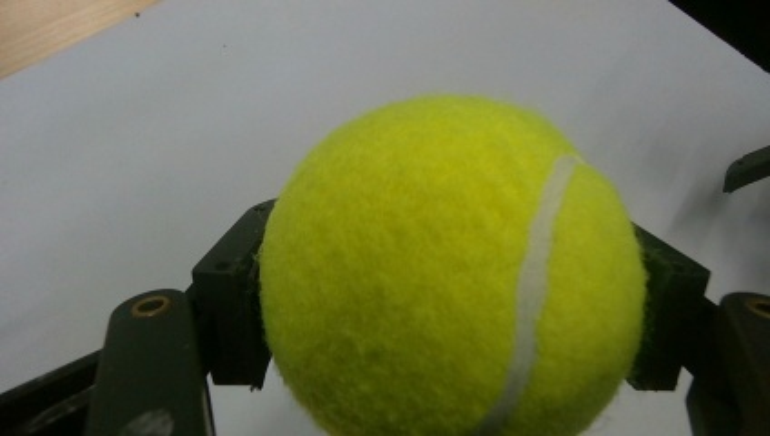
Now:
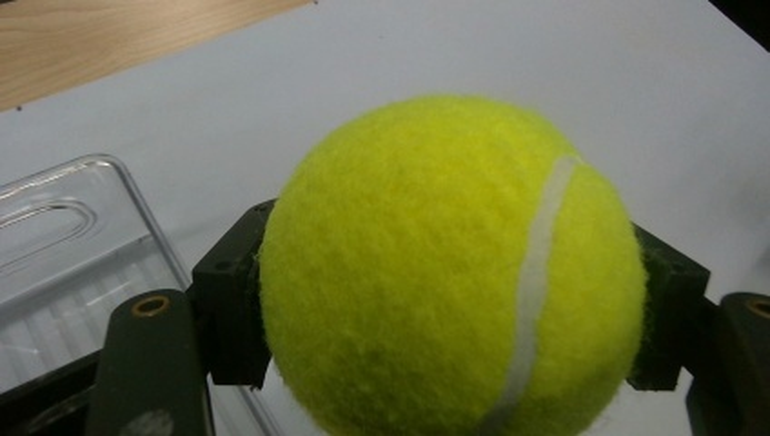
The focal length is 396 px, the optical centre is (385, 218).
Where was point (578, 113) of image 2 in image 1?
[467, 94]
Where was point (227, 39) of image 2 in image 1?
[22, 74]
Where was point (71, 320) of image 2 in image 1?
out of view
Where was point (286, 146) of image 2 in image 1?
[114, 198]
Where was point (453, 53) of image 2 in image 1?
[316, 48]
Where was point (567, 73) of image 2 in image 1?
[451, 50]
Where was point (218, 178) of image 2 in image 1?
[27, 257]
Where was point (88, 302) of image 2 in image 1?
out of view
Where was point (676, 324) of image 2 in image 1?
on the gripper
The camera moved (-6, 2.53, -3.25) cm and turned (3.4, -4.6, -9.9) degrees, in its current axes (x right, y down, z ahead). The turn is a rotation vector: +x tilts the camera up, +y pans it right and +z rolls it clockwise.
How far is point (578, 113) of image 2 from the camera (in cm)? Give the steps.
Match in image 1: (467, 94)
Lens distortion: small
With the camera's turn undone = (467, 94) rotated by (-3.4, 4.6, 9.9) degrees = (517, 136)
Shift in x = 517 − 578 = -61 px
Pixels from centre = 517 − 385 = 132 px
Depth = (focal length × move right − pixels from centre × move ahead) ÷ shift = (396 × (-6) − 132 × (-3.25)) ÷ (-61) = (-2376 − (-429)) ÷ (-61) = -1947 ÷ (-61) = 31.9 cm
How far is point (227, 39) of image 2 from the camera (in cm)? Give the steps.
Match in image 1: (22, 74)
Lens distortion: small
With the camera's turn undone = (22, 74) rotated by (-3.4, 4.6, 9.9) degrees = (109, 56)
Shift in x = 109 − 227 = -118 px
Pixels from centre = 109 − 385 = -276 px
Depth = (focal length × move right − pixels from centre × move ahead) ÷ shift = (396 × (-6) − (-276) × (-3.25)) ÷ (-118) = (-2376 − 897) ÷ (-118) = -3273 ÷ (-118) = 27.7 cm
